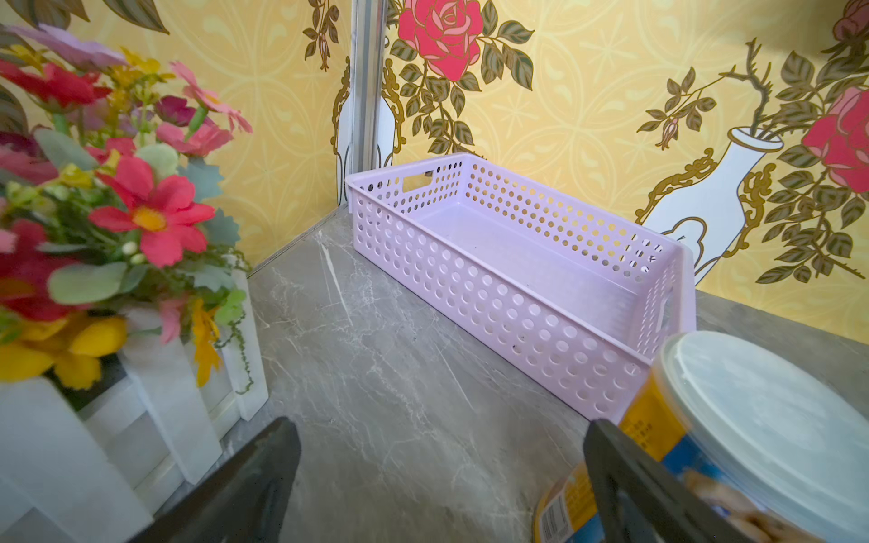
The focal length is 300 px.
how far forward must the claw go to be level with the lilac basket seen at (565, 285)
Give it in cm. 28.3 cm.
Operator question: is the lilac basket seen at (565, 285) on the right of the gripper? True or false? True.
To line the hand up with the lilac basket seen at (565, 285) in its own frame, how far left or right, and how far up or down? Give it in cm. 17.1 cm right and 11.8 cm down.
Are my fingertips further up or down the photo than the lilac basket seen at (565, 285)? Down.
